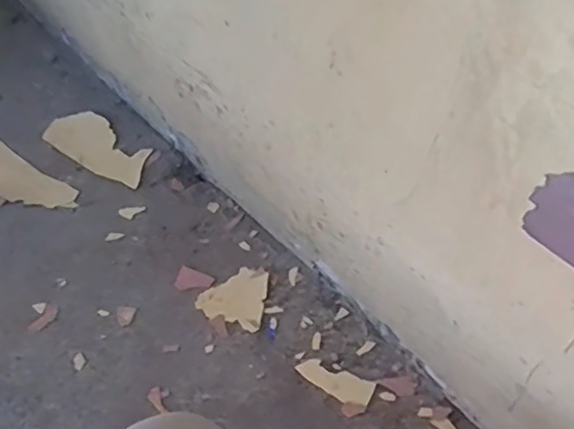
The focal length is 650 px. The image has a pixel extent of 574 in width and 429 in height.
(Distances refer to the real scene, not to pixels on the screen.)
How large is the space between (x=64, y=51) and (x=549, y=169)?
34.54 inches

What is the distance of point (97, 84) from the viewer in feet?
3.48

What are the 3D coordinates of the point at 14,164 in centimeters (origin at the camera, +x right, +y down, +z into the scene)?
(-40.7, -7.5, 94.9)

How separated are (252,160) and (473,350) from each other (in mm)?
316

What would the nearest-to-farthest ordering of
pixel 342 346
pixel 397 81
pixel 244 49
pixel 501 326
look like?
pixel 397 81 < pixel 501 326 < pixel 244 49 < pixel 342 346

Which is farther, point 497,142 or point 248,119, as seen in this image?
point 248,119

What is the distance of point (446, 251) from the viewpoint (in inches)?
21.37

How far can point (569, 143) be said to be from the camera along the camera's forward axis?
36.5 centimetres

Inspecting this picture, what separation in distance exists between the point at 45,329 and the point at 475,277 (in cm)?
51.8

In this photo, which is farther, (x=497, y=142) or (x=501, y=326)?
(x=501, y=326)

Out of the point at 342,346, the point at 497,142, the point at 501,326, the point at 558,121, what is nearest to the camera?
the point at 558,121

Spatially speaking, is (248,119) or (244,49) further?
(248,119)

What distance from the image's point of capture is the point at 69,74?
1.07 metres

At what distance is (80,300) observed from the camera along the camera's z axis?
793 mm

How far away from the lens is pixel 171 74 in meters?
0.78

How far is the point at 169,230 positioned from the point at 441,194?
448 millimetres

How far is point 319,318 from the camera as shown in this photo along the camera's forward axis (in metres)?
0.76

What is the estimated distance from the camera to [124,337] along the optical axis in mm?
761

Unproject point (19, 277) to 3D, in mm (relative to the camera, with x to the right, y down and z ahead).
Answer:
(-348, 81, 823)

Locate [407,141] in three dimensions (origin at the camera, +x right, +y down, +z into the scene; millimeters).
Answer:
(88, -53, 485)

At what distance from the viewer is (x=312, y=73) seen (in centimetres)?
52.7

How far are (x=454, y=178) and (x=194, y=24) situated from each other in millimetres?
337

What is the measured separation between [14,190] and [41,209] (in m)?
0.05
